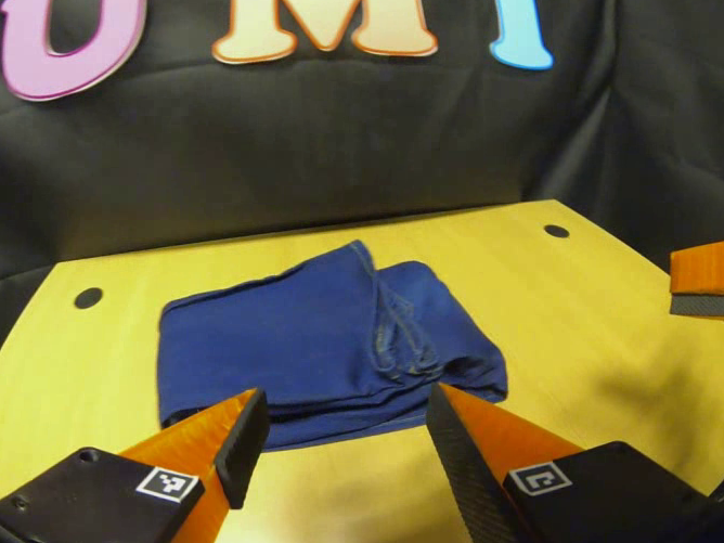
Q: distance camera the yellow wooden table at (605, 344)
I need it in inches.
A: about 13.1 inches
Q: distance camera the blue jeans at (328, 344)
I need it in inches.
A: about 12.1 inches
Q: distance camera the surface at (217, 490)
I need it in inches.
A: about 2.9 inches
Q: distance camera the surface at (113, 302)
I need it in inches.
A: about 15.3 inches
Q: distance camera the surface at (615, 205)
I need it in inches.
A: about 25.6 inches
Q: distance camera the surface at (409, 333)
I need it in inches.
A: about 12.2 inches
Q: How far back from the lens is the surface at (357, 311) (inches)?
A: about 13.4 inches
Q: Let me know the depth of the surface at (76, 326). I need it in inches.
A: about 13.4 inches
